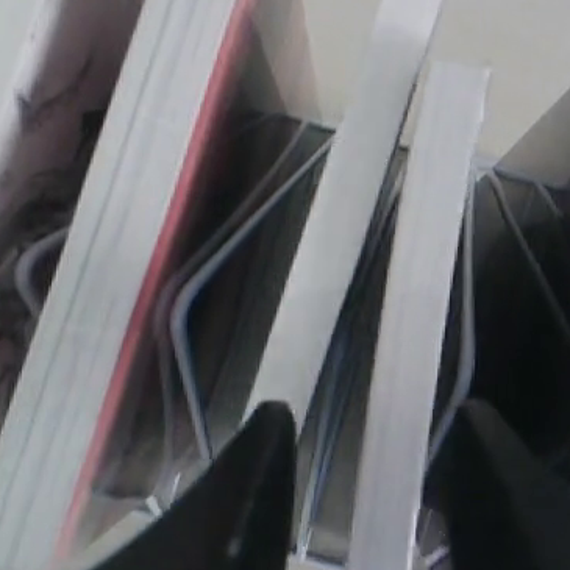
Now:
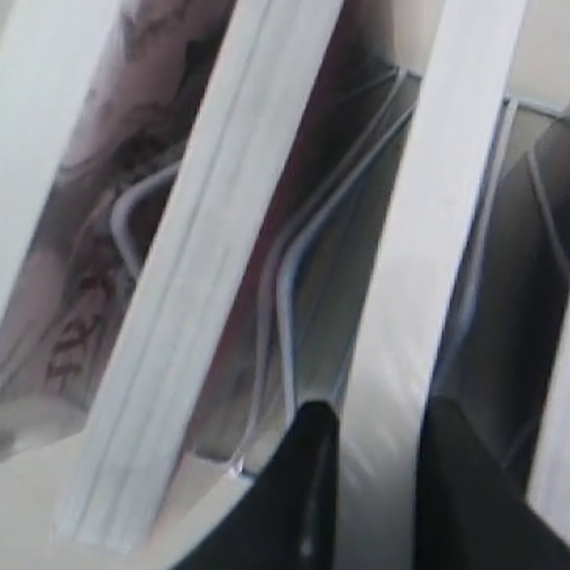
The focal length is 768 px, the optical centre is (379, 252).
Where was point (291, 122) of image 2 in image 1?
[170, 181]
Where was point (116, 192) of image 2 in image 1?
[19, 251]
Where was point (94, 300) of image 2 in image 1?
[2, 351]
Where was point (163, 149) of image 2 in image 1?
[63, 208]
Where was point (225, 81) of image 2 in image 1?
[110, 149]
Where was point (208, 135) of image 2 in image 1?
[96, 196]
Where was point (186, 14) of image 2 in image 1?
[80, 89]
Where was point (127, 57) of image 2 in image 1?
[23, 131]
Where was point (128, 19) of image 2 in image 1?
[22, 98]
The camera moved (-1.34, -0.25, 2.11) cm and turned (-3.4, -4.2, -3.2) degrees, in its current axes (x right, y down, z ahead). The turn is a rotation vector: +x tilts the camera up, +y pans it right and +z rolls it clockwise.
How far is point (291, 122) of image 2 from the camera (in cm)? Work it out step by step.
Same point in image 1: (170, 181)
Lens distortion: small
Without the rotation = (170, 181) rotated by (3.4, 4.2, 3.2) degrees = (234, 126)
Disparity in x = 234 - 291 = -57 px
Pixels from centre = 234 - 379 = -145 px
Depth = (focal length * move right - pixels from centre * move ahead) / disparity = (768 * (-1.34) - (-145) * 2.11) / (-57) = (-1029.12 - (-305.95)) / (-57) = -723.17 / (-57) = 12.7 cm
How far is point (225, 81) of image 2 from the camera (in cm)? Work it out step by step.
Same point in image 1: (110, 149)
Lens distortion: small
Without the rotation = (110, 149) rotated by (3.4, 4.2, 3.2) degrees = (177, 92)
Disparity in x = 177 - 225 = -48 px
Pixels from centre = 177 - 379 = -202 px
Depth = (focal length * move right - pixels from centre * move ahead) / disparity = (768 * (-1.34) - (-202) * 2.11) / (-48) = (-1029.12 - (-426.22)) / (-48) = -602.9 / (-48) = 12.6 cm
